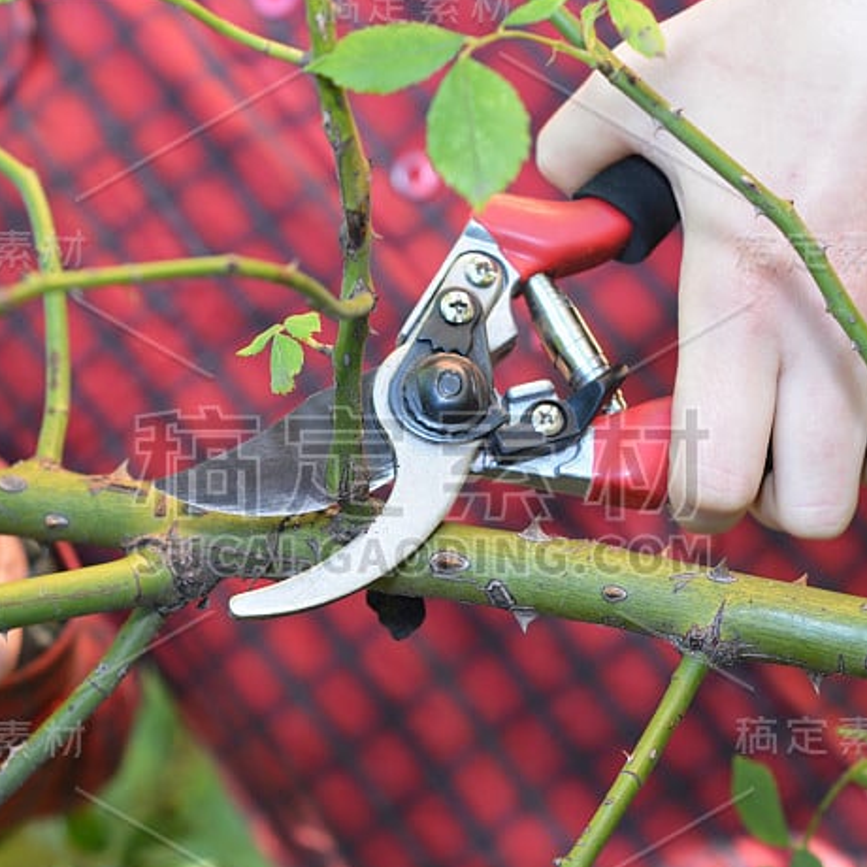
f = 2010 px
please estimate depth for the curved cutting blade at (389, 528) 0.427m
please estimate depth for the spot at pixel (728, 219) 0.478m
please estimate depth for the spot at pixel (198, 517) 0.436m
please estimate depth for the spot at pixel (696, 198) 0.479m
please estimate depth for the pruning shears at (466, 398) 0.444m
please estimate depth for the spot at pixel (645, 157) 0.488m
